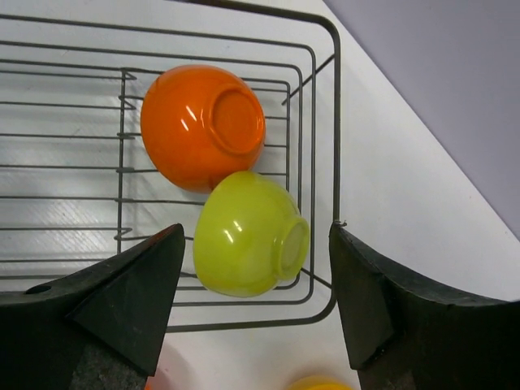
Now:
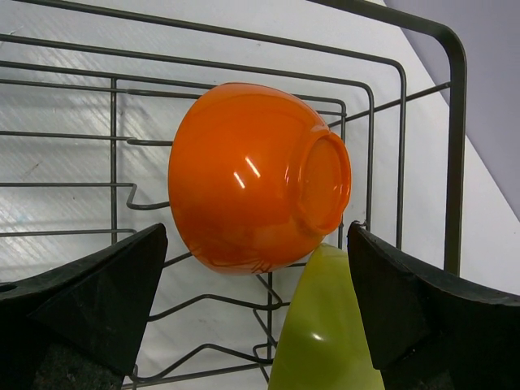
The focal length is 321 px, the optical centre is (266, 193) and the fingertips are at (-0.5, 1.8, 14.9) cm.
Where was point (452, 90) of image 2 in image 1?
[335, 59]
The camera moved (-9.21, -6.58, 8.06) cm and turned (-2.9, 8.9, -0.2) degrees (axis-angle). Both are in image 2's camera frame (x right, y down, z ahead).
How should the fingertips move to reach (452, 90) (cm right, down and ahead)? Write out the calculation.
In image 1: (335, 59)
Lens distortion: small
Corrected for the turn = (335, 59) rotated by (2.9, -8.9, 0.2) degrees = (286, 43)
Disparity in x = 286 - 452 = -166 px
Pixels from centre = 286 - 266 = 20 px
Depth = (focal length × move right - pixels from centre × move ahead) / disparity = (321 × (-9.21) - 20 × 8.06) / (-166) = (-2956.41 - 161.2) / (-166) = -3117.61 / (-166) = 18.8 cm
Right of the camera = (x - centre x) × depth / focal length = (452 - 266) × 18.8 / 321 = 10.9 cm
Down from the camera = (y - centre y) × depth / focal length = (90 - 193) × 18.8 / 321 = -6.0 cm
From the fingertips = (right, down, depth) - fingertips = (10.9, -6.0, 18.8) - (-0.5, 1.8, 14.9) = (11.4, -7.8, 3.9) cm
Would closing now pinch that exact spot? no
